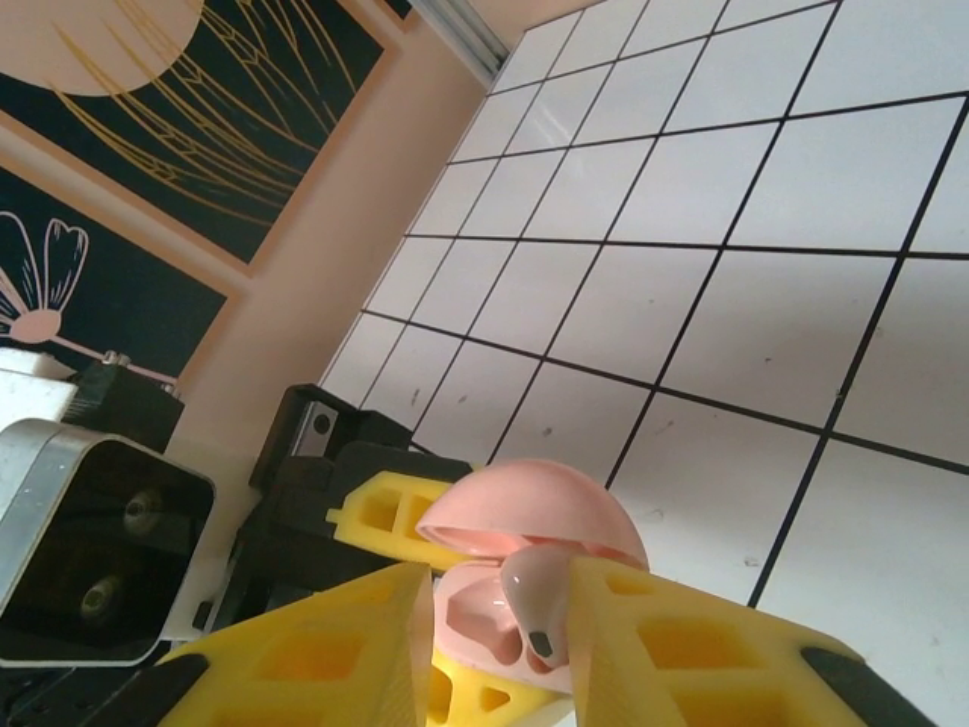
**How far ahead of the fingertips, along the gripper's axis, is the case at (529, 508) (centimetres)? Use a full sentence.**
Measured along the approach axis, the fingertips are short of the case at (529, 508) by 1.9 cm.

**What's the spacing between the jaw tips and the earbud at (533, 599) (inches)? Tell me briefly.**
The earbud at (533, 599) sits 0.5 in from the gripper's fingertips.

